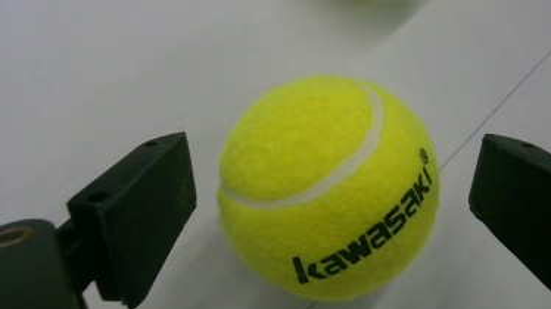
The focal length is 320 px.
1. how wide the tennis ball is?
~5.7 centimetres
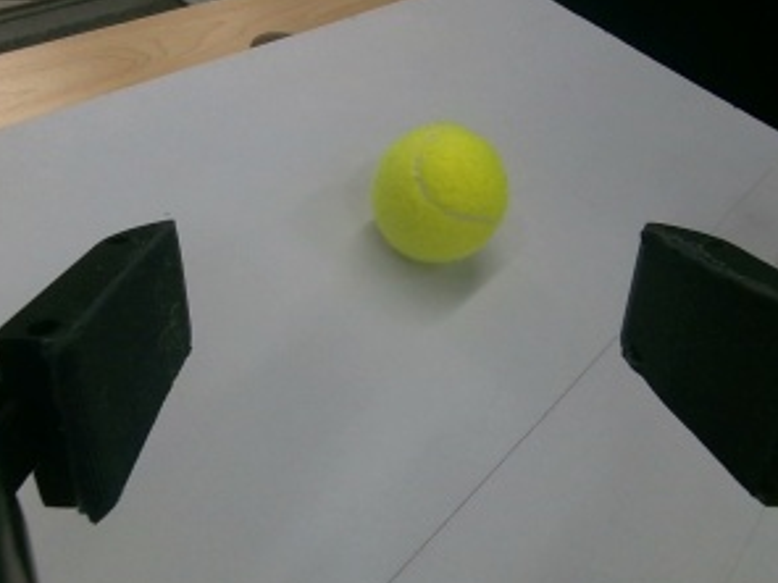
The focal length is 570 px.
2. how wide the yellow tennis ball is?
~6.1 centimetres
